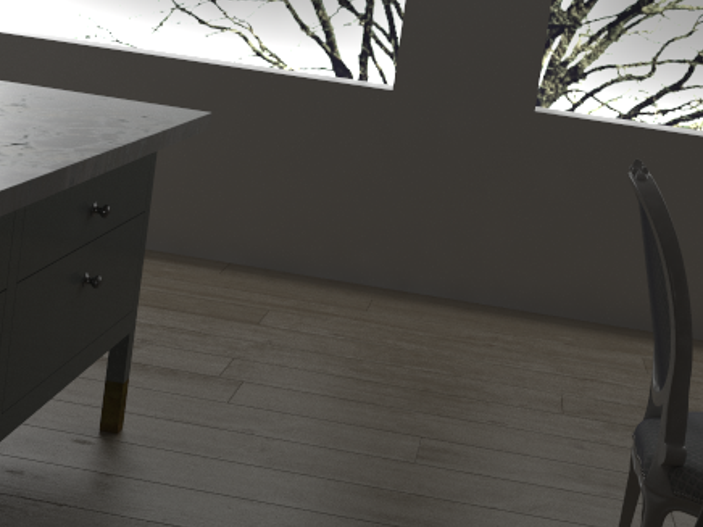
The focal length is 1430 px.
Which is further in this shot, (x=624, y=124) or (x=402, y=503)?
(x=624, y=124)

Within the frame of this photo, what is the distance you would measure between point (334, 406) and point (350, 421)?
0.35ft

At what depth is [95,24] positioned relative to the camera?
17.8ft

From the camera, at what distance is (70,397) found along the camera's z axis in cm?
340

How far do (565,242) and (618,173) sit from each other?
30 cm

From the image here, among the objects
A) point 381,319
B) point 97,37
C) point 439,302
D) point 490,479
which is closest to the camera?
point 490,479

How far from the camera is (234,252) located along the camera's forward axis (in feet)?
16.7

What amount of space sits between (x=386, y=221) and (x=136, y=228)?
2037 millimetres

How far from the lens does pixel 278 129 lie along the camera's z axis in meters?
4.98

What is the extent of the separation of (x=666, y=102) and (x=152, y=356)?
233 centimetres

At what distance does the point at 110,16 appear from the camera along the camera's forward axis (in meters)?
5.40

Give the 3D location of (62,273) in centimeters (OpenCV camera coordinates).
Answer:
(-52, 2, 257)

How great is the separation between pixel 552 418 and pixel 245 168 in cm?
170

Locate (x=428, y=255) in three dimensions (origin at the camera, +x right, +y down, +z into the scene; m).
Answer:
(0.27, -0.03, 5.00)

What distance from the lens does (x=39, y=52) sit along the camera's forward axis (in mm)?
5040

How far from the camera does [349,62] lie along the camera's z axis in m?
5.32

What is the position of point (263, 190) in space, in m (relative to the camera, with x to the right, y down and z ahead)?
(-0.31, -0.26, 5.03)

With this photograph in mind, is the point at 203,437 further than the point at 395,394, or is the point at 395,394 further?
the point at 395,394

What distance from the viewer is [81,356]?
9.17 ft

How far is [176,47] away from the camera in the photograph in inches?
212

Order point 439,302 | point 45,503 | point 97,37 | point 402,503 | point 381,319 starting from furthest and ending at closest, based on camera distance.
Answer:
point 97,37
point 439,302
point 381,319
point 402,503
point 45,503

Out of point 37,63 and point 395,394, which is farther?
point 37,63

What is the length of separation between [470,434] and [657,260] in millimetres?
1318
